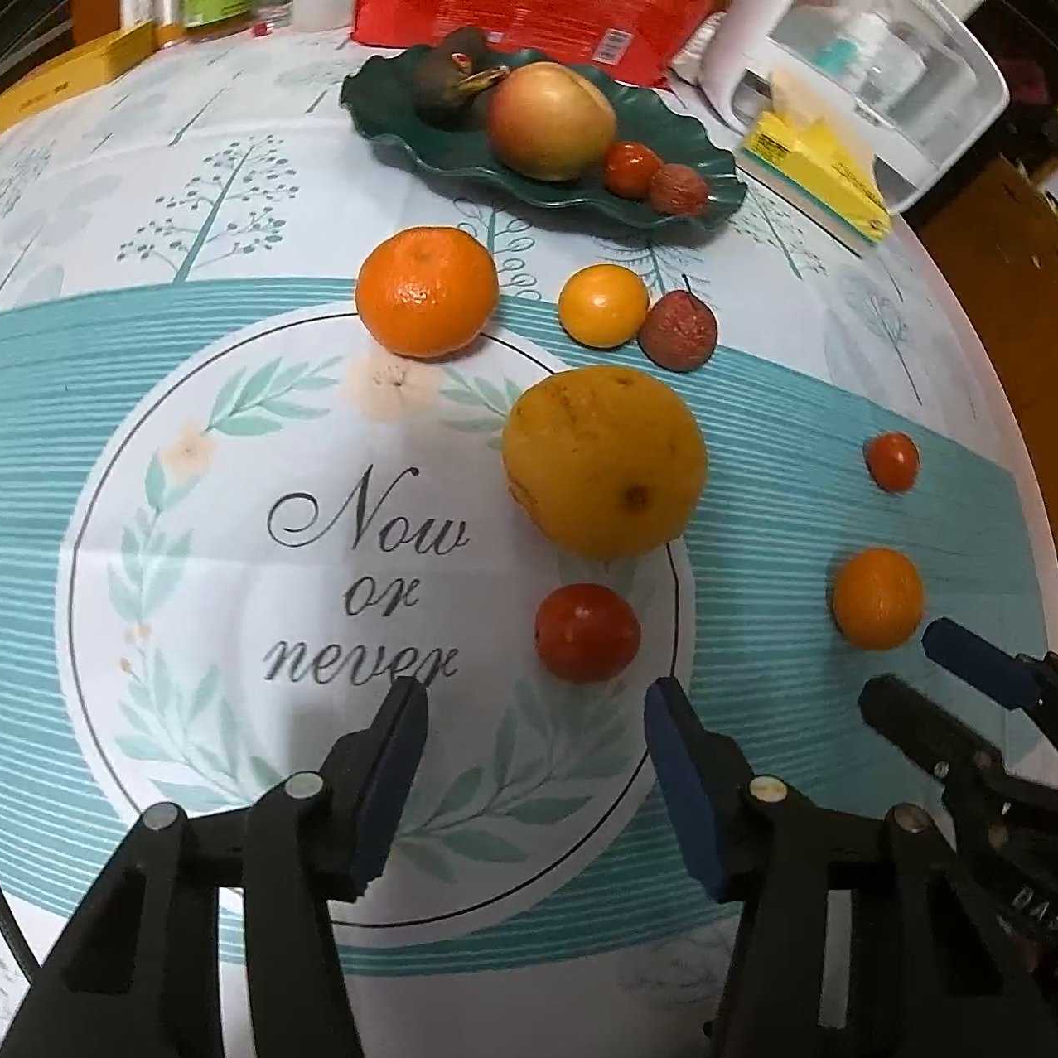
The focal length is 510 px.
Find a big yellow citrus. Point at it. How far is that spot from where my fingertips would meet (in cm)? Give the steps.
Where the fingertips would meet: at (527, 694), depth: about 13.1 cm
Big yellow citrus: at (603, 463), depth: about 11.4 cm
Ahead = object depth - fingertip depth = 11.4 - 13.1 = -1.7 cm
Right of the fingertips: about 1.7 cm
Down from the fingertips: about -5.7 cm
Distance = sqrt(ahead^2 + right^2 + down^2) = sqrt((-1.7)^2 + 1.7^2 + (-5.7)^2) = 6.2 cm
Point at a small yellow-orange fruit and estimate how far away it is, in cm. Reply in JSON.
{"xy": [603, 303], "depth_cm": 15.9}
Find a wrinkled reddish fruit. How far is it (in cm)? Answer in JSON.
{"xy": [679, 189], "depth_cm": 18.8}
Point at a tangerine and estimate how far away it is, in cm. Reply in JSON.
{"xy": [426, 292], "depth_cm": 13.1}
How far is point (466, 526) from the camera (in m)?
0.148
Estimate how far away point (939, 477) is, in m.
0.238
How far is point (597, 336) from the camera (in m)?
0.167
